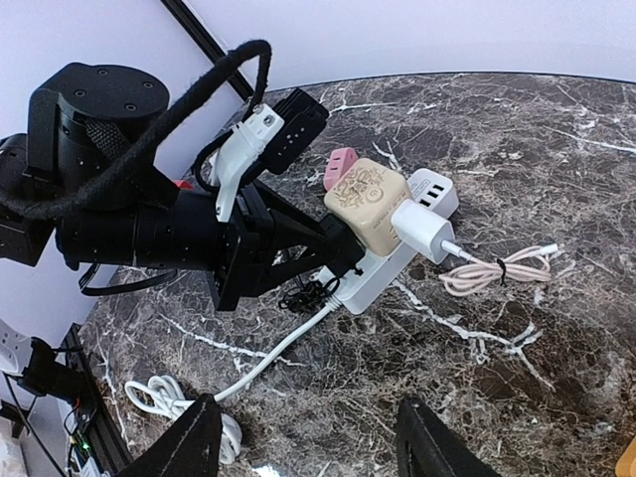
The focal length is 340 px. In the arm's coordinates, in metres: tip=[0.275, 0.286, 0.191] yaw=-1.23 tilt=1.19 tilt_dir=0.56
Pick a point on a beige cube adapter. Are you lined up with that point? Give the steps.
Beige cube adapter: pixel (368, 194)
Where the gripper would land if it went straight down: (427, 442)
Offset right in the image ~ 0.003 m
Offset up in the image ~ 0.180 m
Image right, in the arm's axes = (cos(yaw), sin(yaw)) = (cos(-1.23), sin(-1.23)) = (0.334, -0.942)
Image up, in the arm's axes = (-sin(yaw), cos(yaw)) = (0.942, 0.334)
Move = offset right * image right + offset up * image up = 0.003 * (0.334, -0.942) + 0.180 * (0.942, 0.334) = (0.171, 0.057) m
New position = tip + move = (0.275, 0.286) + (0.171, 0.057) = (0.446, 0.343) m
Distance to move = sqrt(0.171**2 + 0.057**2) = 0.180 m
Lined up (within 0.02 m)? 0.180 >= 0.02, so no
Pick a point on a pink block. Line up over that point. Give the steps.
Pink block: pixel (343, 158)
Where the gripper would land if it went straight down: (427, 442)
Offset right in the image ~ -0.015 m
Offset up in the image ~ 0.240 m
Image right, in the arm's axes = (cos(yaw), sin(yaw)) = (cos(-1.23), sin(-1.23)) = (0.334, -0.942)
Image up, in the arm's axes = (-sin(yaw), cos(yaw)) = (0.942, 0.334)
Move = offset right * image right + offset up * image up = -0.015 * (0.334, -0.942) + 0.240 * (0.942, 0.334) = (0.221, 0.094) m
New position = tip + move = (0.275, 0.286) + (0.221, 0.094) = (0.496, 0.380) m
Distance to move = sqrt(0.221**2 + 0.094**2) = 0.240 m
Lined up already (within 0.02 m)? 0.240 >= 0.02, so no
